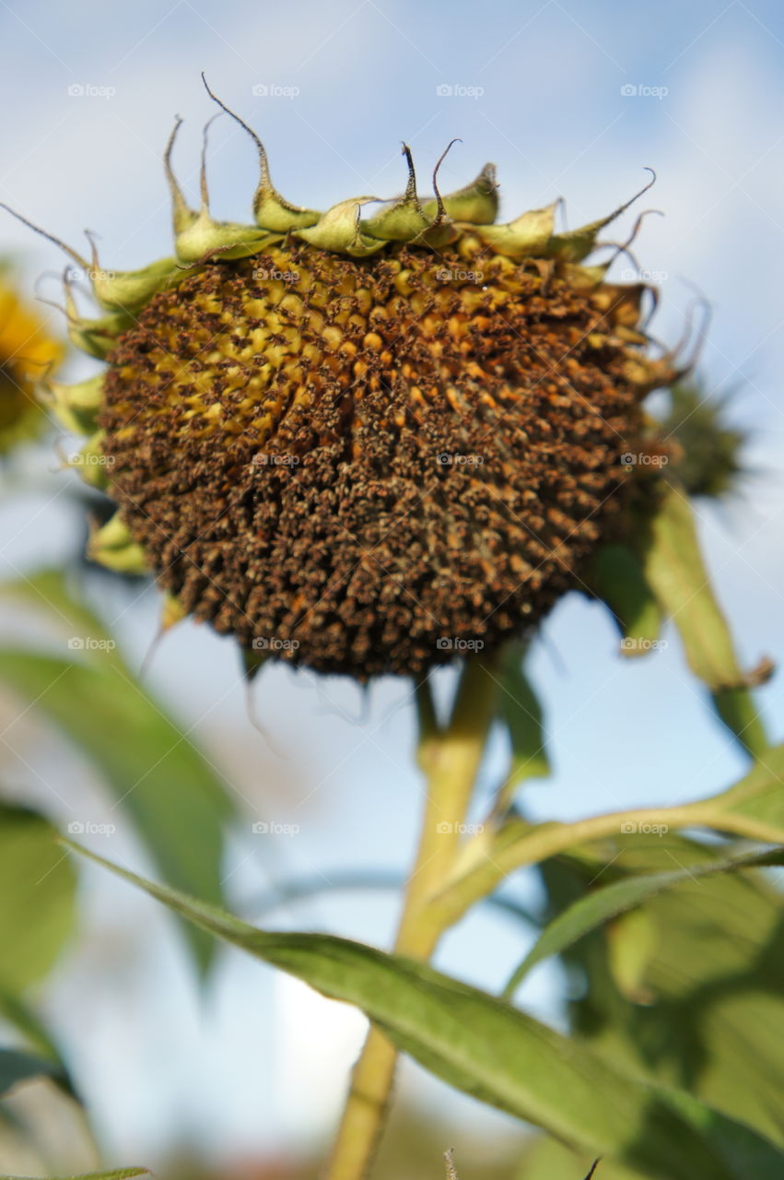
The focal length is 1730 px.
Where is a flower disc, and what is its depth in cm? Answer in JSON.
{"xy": [369, 449], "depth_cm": 36.1}
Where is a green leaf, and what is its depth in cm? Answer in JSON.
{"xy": [696, 615], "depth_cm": 41.3}
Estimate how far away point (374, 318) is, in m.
0.362
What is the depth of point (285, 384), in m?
0.357
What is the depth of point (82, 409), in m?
0.403
